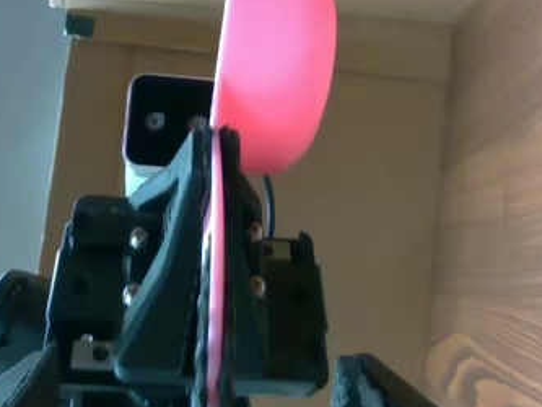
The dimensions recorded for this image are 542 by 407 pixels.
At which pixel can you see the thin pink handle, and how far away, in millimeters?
(214, 300), 134 millimeters

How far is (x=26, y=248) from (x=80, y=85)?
1556mm

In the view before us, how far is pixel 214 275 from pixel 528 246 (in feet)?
2.031

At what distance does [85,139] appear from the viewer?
99.2cm

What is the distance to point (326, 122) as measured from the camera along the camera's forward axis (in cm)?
99.2

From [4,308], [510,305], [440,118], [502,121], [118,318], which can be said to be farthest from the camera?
[440,118]

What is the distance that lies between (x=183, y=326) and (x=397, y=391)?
0.085m

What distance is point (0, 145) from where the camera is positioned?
90.47 inches

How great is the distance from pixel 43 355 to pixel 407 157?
94.8 centimetres

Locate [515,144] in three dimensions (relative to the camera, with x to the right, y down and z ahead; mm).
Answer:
(312, -78, 722)

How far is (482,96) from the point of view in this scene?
2.748ft

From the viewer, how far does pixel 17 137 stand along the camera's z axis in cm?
229.9

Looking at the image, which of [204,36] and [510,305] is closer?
[510,305]

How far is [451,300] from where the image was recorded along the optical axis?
2.883ft

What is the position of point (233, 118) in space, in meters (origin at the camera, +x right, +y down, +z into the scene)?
(-0.011, -0.024, 0.147)

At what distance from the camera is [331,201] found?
98.1cm

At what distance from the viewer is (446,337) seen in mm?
878

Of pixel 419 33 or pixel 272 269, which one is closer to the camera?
pixel 272 269
